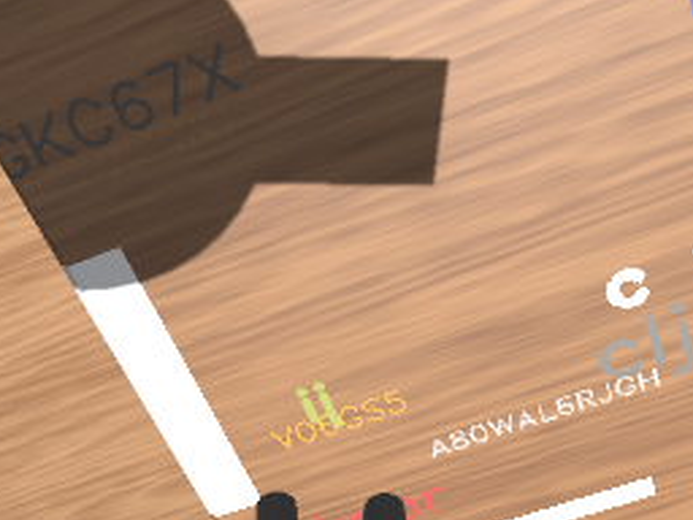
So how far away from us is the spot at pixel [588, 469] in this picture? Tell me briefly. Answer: That's 9.9 inches.
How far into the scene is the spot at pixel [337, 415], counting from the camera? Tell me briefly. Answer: Estimated at 9.3 inches.
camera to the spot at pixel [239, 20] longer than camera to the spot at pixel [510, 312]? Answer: No
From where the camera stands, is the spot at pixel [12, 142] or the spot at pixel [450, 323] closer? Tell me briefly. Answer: The spot at pixel [12, 142], I think.
